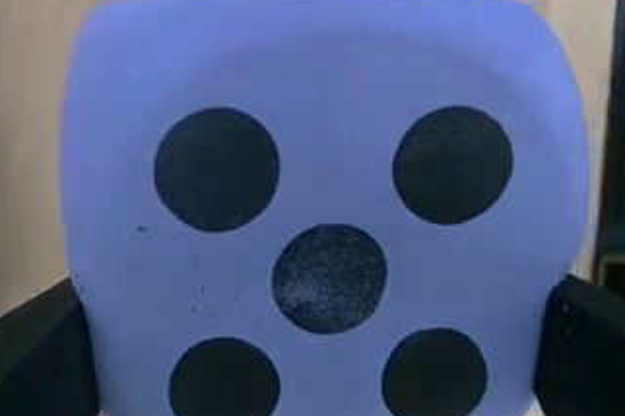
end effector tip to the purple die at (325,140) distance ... 1.3in.
